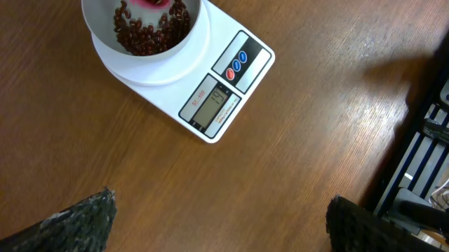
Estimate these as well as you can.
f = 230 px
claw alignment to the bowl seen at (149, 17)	left by 9.1 cm, up by 7.1 cm
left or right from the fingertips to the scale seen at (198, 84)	left
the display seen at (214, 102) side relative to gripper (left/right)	left
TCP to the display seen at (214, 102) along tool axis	21.0 cm
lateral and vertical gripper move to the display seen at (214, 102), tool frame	left by 1.3 cm, down by 3.1 cm
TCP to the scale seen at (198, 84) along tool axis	21.7 cm
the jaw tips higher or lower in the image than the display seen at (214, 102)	lower
